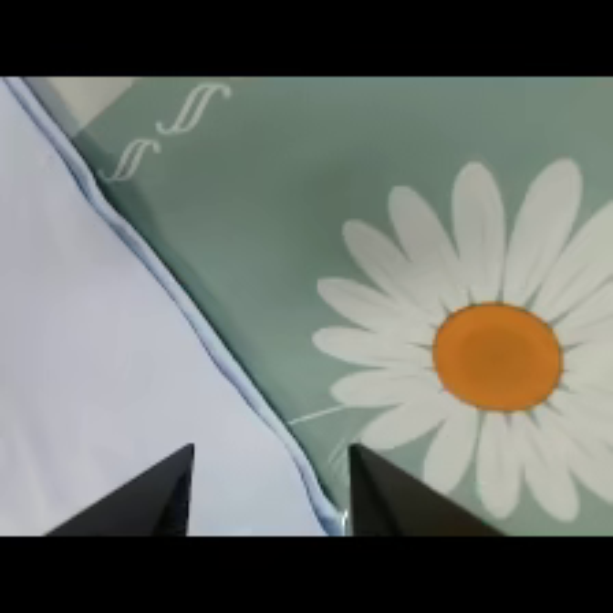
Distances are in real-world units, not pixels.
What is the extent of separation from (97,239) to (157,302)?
3.6 cm

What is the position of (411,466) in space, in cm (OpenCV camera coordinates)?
(5.5, 4.7, 23.5)

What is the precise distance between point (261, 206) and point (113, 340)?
0.352 ft

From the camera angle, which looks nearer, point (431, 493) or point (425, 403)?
point (431, 493)

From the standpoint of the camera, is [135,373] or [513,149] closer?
[513,149]

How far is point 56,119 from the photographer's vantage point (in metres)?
0.240

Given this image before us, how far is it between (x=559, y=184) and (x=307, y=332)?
0.097 meters

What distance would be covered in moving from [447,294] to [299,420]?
8.4cm

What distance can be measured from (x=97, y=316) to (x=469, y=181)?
0.173 m

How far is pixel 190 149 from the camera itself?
8.67 inches

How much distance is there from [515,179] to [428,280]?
0.040 m

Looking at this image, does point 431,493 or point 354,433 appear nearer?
point 431,493

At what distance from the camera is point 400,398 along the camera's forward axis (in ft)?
0.736

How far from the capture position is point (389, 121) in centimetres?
18.4

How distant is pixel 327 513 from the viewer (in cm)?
26.6

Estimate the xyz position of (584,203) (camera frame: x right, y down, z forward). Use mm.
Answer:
(86, -37, 169)

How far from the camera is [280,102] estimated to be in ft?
0.647

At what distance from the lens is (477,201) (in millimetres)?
182

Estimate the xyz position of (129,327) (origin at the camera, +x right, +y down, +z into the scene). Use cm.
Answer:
(-6.0, -0.6, 27.6)

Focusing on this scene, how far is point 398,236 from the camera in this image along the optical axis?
198 millimetres

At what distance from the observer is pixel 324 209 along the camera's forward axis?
20.6cm
